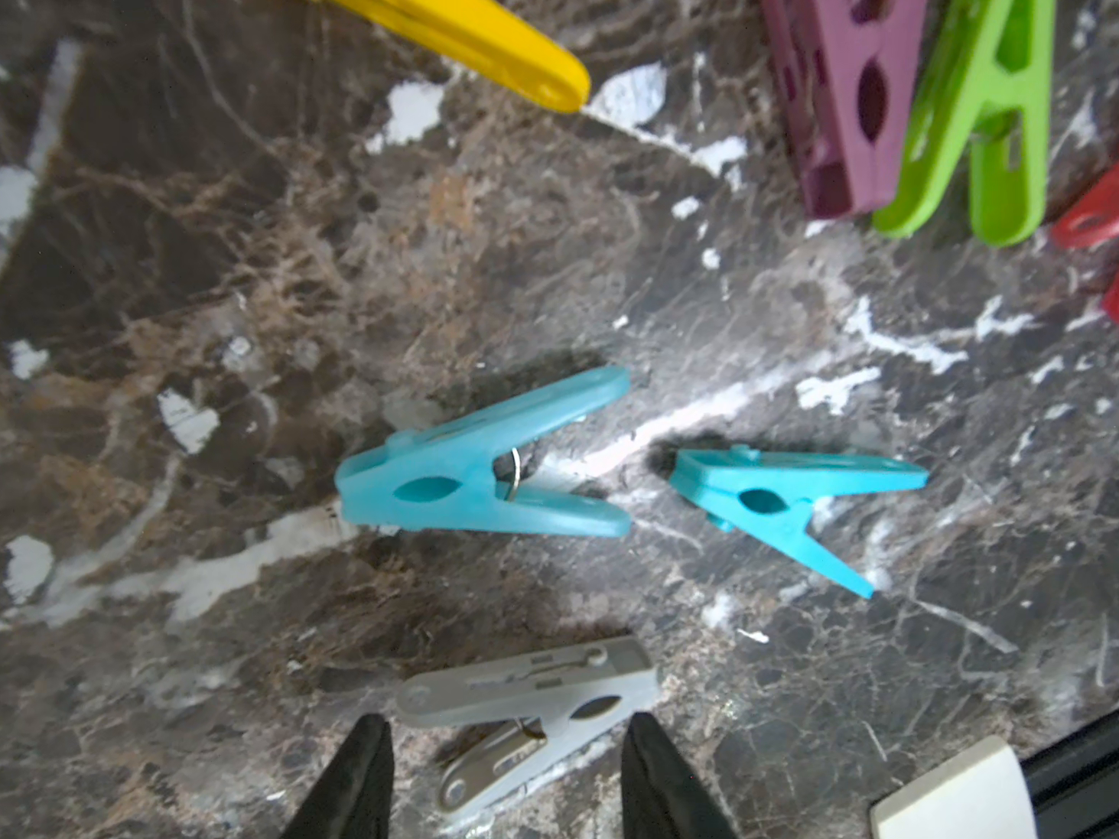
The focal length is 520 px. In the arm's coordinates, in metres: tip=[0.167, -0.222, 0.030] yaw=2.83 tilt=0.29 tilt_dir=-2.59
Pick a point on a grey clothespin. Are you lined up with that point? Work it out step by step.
Grey clothespin: pixel (528, 716)
Going straight down, the gripper lands at: (495, 705)
Gap right in the picture ≈ 0.007 m
Gap up in the picture ≈ -0.003 m
Picture right, in the arm's axes = (cos(yaw), sin(yaw)) = (cos(2.83), sin(2.83)) = (-0.952, 0.307)
Picture up, in the arm's axes = (-sin(yaw), cos(yaw)) = (-0.307, -0.952)
Move = gap right * picture right + gap up * picture up = 0.007 * (-0.952, 0.307) + (-0.003) * (-0.307, -0.952) = (-0.006, 0.005) m
Goal = tip + move = (0.167, -0.222) + (-0.006, 0.005) = (0.161, -0.217) m
Distance to move = sqrt((-0.006)^2 + 0.005^2) = 0.008 m
Lined up (within 0.02 m)? 0.008 < 0.02, so yes
